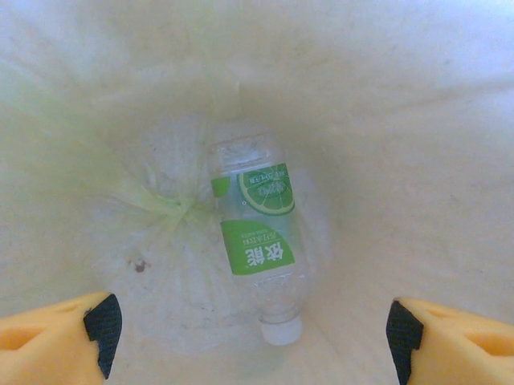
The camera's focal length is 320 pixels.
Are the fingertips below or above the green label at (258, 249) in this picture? Below.
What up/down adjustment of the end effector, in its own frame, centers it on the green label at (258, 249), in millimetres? 59mm down.
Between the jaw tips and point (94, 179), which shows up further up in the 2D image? Point (94, 179).
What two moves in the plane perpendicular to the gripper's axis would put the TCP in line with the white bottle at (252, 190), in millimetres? 1mm to the left, 21mm down.
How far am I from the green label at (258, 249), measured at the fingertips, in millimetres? 128mm.
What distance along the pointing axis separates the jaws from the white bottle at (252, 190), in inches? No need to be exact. 5in.
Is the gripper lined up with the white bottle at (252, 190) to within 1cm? Nope.
